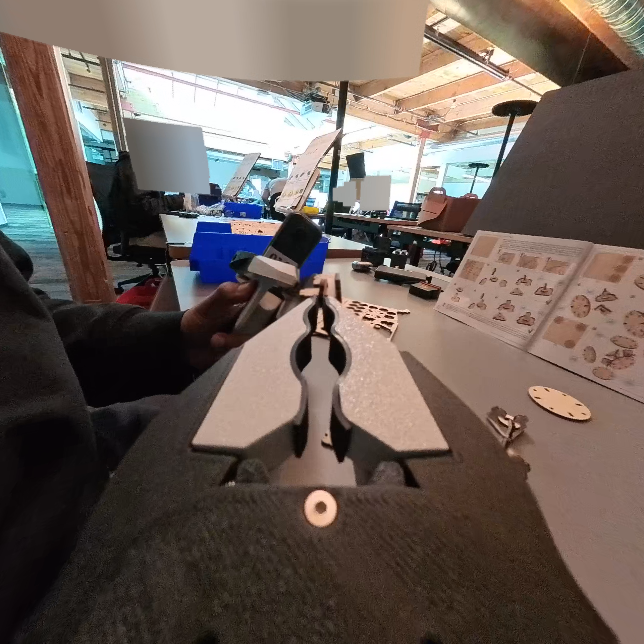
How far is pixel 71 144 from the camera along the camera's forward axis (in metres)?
1.34

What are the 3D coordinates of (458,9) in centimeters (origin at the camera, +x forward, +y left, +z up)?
(233.2, -118.0, 269.4)

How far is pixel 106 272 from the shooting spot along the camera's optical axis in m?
1.66

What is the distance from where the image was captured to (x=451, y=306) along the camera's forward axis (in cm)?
51.8

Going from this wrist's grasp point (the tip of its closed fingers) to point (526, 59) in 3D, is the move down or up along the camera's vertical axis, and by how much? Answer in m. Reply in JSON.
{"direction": "up", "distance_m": 2.711}

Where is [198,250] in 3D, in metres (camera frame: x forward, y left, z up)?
(0.517, 0.236, 0.138)

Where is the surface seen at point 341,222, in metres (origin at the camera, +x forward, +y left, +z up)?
(3.206, -0.229, 1.180)

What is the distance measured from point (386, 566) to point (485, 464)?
1.29 inches

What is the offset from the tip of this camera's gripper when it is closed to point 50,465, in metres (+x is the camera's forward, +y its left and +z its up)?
(0.006, 0.159, -0.098)

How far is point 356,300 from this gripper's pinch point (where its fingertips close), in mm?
411

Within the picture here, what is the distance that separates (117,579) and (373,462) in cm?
5.3

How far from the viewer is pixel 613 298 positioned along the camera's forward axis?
13.49 inches

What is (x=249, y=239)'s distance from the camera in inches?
21.21

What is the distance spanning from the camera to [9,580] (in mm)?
127

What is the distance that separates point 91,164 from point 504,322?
8.252 ft

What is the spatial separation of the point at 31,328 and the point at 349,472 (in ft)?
0.79

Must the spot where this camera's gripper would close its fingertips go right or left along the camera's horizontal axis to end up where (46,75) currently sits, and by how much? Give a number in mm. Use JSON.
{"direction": "left", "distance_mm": 1244}

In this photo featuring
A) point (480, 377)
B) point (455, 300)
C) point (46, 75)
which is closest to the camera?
point (480, 377)

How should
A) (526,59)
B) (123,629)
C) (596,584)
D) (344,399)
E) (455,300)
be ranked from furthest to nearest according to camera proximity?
(526,59) → (455,300) → (596,584) → (344,399) → (123,629)

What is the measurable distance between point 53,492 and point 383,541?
20.8cm

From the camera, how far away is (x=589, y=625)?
4.1 centimetres

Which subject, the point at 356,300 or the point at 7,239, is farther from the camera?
the point at 356,300

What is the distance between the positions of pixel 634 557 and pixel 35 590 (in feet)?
1.08

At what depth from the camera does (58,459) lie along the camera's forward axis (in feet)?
0.54

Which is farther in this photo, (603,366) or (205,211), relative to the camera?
(205,211)

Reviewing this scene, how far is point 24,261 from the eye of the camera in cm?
23.5

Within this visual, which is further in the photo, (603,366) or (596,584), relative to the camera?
(603,366)
